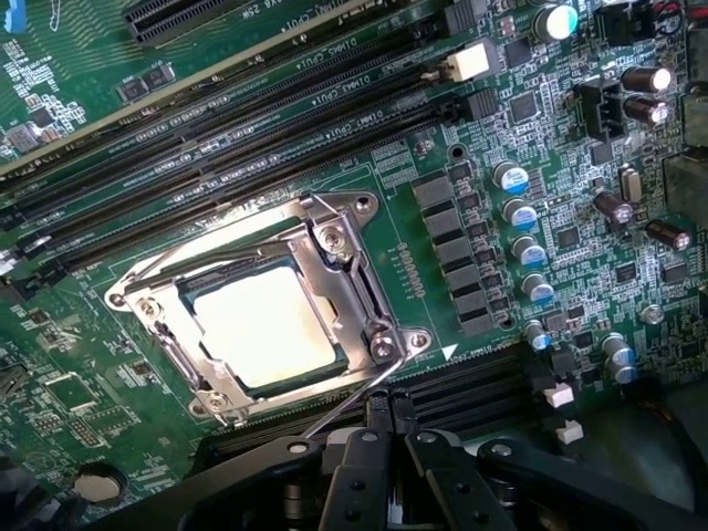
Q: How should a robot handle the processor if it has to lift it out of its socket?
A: Release the retention frame first, then lift the processor gently by its edges without touching the contacts.
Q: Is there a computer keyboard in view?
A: No, there isn't.
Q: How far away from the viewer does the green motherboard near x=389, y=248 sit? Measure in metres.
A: 0.144 metres
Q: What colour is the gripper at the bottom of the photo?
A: The gripper is black.
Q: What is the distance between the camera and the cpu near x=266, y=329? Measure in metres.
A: 0.150 metres
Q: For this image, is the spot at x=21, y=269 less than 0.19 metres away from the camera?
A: Yes
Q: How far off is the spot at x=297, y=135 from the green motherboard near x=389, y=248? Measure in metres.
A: 0.046 metres
